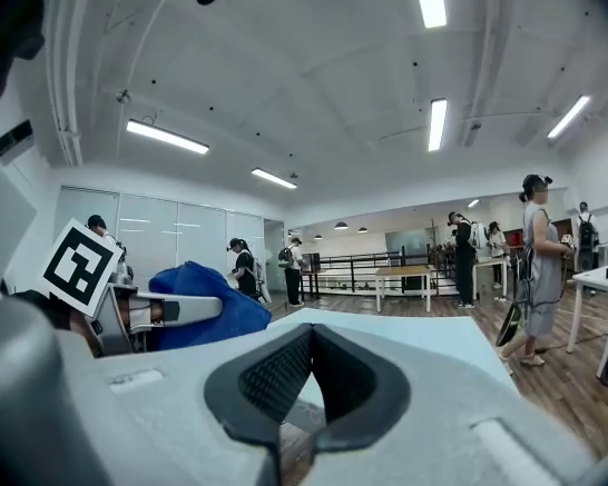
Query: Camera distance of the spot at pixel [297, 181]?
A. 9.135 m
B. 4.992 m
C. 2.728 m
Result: B
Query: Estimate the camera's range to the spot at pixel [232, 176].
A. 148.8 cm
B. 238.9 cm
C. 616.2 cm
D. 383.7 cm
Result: D
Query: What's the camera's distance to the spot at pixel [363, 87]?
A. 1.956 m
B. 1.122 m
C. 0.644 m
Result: A
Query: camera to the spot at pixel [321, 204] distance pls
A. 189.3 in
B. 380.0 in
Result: A
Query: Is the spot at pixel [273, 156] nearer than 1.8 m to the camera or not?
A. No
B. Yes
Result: A
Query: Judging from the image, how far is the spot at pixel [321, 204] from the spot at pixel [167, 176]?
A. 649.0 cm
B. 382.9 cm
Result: B
